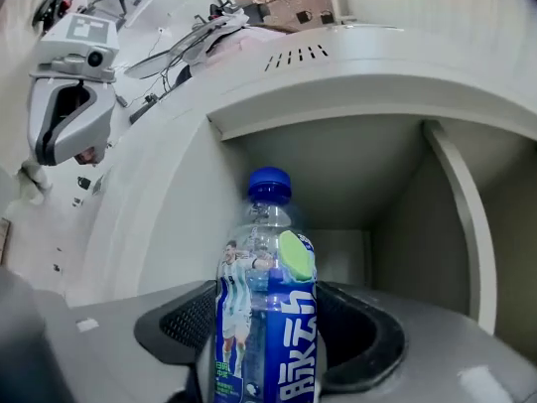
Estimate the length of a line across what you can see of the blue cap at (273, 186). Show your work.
Real size ≈ 3.6 cm
Opposite edges: (248, 186), (290, 186)
Size in pixels = 290 − 248 = 42 px
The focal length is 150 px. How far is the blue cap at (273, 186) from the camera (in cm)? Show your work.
Distance = focal length × real size / size in pixels = 150 × 3.6 / 42 = 12.9 cm
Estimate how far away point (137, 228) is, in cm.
7.3
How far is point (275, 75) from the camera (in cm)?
9.7
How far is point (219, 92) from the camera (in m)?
0.12
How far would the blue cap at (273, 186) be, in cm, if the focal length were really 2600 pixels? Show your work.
Distance = focal length × real size / size in pixels = 2600 × 3.6 / 42 = 222.9 cm
